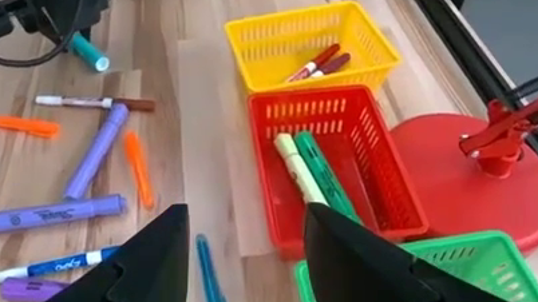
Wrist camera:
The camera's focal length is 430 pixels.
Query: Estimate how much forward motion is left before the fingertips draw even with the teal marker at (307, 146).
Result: 28.2cm ahead.
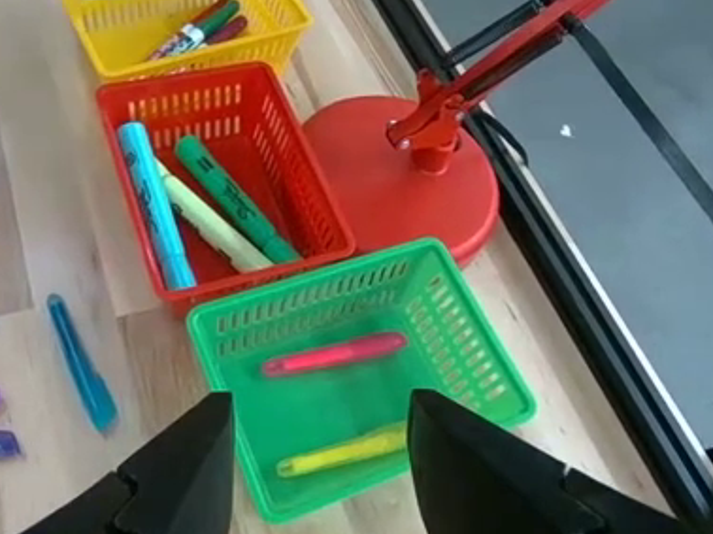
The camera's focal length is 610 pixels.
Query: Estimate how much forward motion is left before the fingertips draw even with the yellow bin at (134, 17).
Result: 41.6cm ahead.
